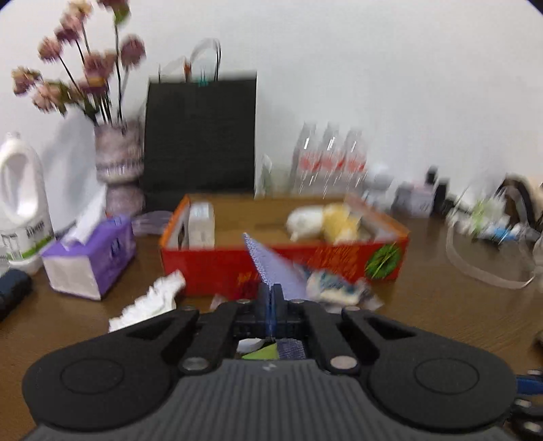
Q: From point (187, 294), how far is point (260, 236)? Use cm. No need to be exact.
A: Around 21cm
Q: From this vantage point, how far off is point (444, 282)? Use cm. No need to be exact.
A: Around 33cm
Q: Check: point (187, 294) nearer than 50cm to camera?
A: Yes
Q: Tell me which of point (260, 236) and point (303, 117) is more distant from the lens.
A: Point (303, 117)
Q: Need depth of point (321, 317) from the camera. Use cm. No need to be exact.
A: Around 9cm
Q: What depth would a depth sensor at the camera report for point (89, 136)? Use cm. No need to be exact.
A: Around 56cm
